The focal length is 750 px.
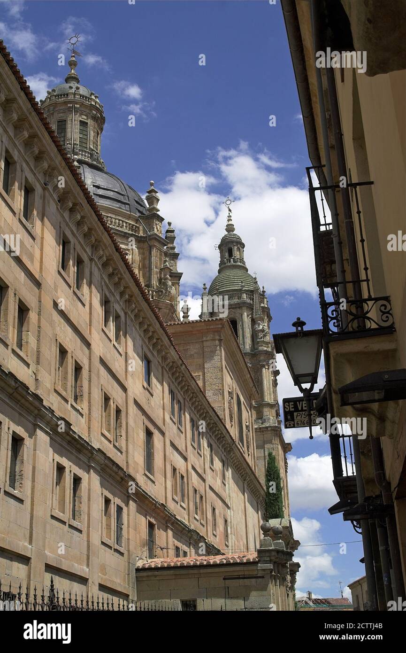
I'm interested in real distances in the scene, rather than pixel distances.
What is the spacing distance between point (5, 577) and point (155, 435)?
15.4 meters

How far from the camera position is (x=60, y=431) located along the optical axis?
67.4 ft

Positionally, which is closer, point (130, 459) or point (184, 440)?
point (130, 459)

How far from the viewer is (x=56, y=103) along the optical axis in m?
74.5

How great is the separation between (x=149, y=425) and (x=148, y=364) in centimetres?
269

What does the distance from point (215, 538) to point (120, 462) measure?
56.0 ft

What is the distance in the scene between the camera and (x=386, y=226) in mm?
8047

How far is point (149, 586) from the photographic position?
1045 inches

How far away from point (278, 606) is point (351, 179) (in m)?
17.1

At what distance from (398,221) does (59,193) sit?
1719 centimetres

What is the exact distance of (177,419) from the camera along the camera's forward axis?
36.0m

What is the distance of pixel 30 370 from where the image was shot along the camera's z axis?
19344 millimetres

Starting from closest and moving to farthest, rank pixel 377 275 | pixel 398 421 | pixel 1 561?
pixel 398 421 → pixel 377 275 → pixel 1 561

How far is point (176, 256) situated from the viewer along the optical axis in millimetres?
74562

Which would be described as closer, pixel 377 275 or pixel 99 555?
pixel 377 275

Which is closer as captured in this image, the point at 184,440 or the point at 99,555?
the point at 99,555

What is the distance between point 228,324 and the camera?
49812 mm

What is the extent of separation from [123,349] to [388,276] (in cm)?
2058

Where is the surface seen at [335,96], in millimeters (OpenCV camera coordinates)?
(1849, -3199, 10500)

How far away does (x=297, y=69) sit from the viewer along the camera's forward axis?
15625mm

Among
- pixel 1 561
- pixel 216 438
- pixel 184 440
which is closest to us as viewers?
pixel 1 561

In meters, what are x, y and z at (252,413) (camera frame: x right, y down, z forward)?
(4.05, 7.15, 61.91)

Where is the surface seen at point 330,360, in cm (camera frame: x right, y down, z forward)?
(135, 36, 798)
